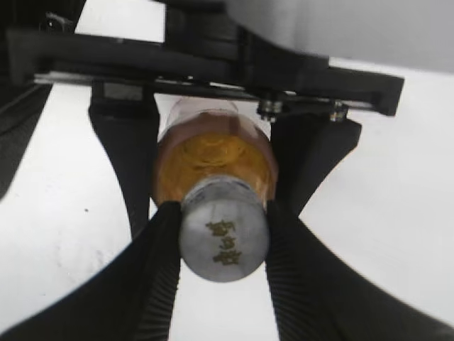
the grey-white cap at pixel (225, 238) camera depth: 0.11 m
